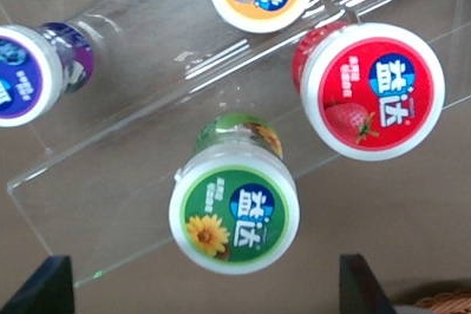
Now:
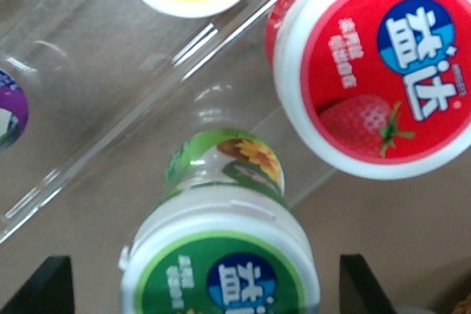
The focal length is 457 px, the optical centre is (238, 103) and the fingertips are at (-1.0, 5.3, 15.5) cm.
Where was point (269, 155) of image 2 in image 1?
[276, 140]
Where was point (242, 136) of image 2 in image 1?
[261, 122]
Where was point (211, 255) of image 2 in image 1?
[238, 182]
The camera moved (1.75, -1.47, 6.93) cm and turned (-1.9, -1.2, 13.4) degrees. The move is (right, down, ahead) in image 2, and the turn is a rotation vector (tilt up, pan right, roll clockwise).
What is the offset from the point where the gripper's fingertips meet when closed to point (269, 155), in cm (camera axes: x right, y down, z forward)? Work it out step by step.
In image 1: (276, 140)
Lens distortion: small
Corrected for the turn = (276, 140) rotated by (1.9, 1.2, -13.4) degrees = (291, 114)
Parallax in y = 114 − 155 = -41 px
Pixels from centre = 114 − 103 = 11 px
Depth = (focal length × move down − pixels from centre × move ahead) ÷ parallax = (457 × (-1.47) − 11 × 6.93) ÷ (-41) = (-671.79 − 76.23) ÷ (-41) = -748.02 ÷ (-41) = 18.2 cm
Right of the camera = (x − centre x) × depth ÷ focal length = (269 − 238) × 18.2 ÷ 457 = 1.2 cm
Down from the camera = (y − centre y) × depth ÷ focal length = (155 − 103) × 18.2 ÷ 457 = 2.1 cm
From the fingertips = (right, down, depth) − fingertips = (1.2, 2.1, 18.2) − (-1.0, 5.3, 15.5) = (2.2, -3.2, 2.7) cm
Between the fingers? no
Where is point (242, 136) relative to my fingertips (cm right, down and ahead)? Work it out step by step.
In image 1: (261, 122)
Lens distortion: small
Corrected for the turn = (261, 122) rotated by (1.9, 1.2, -13.4) degrees = (273, 100)
Parallax in y = 100 − 136 = -36 px
Pixels from centre = 100 − 103 = -3 px
Depth = (focal length × move down − pixels from centre × move ahead) ÷ parallax = (457 × (-1.47) − (-3) × 6.93) ÷ (-36) = (-671.79 − (-20.79)) ÷ (-36) = -651 ÷ (-36) = 18.1 cm
Right of the camera = (x − centre x) × depth ÷ focal length = (242 − 238) × 18.1 ÷ 457 = 0.2 cm
Down from the camera = (y − centre y) × depth ÷ focal length = (136 − 103) × 18.1 ÷ 457 = 1.3 cm
From the fingertips = (right, down, depth) − fingertips = (0.2, 1.3, 18.1) − (-1.0, 5.3, 15.5) = (1.2, -4.0, 2.6) cm
Between the fingers? no
